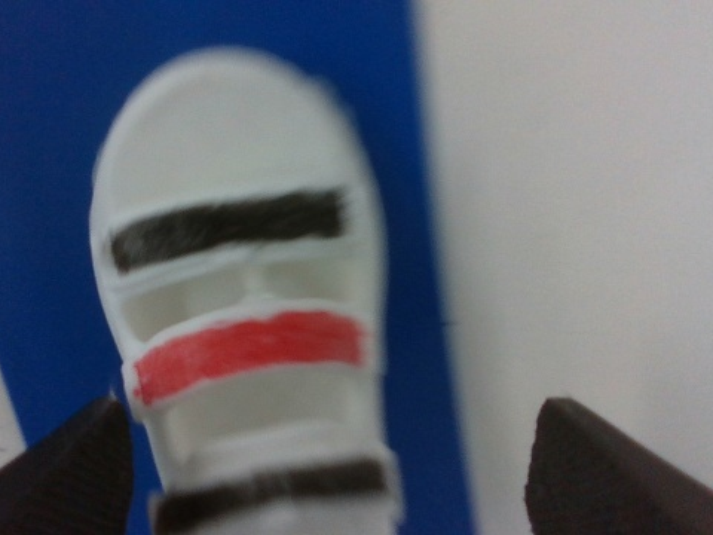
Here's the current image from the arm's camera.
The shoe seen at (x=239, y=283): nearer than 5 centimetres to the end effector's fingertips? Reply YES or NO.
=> YES.
